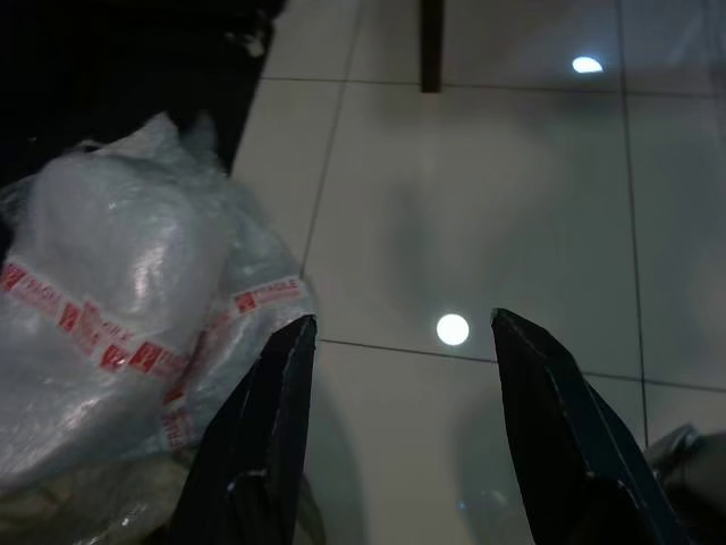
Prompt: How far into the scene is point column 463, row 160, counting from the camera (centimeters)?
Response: Roughly 88.9 centimeters.

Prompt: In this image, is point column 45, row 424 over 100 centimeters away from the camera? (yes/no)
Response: No.

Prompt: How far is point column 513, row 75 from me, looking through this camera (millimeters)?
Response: Roughly 927 millimeters.

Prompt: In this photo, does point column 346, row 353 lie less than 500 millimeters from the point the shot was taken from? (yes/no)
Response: No.

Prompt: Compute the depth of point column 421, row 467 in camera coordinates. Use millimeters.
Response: Roughly 708 millimeters.

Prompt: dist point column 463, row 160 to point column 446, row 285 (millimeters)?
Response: Roughly 250 millimeters.

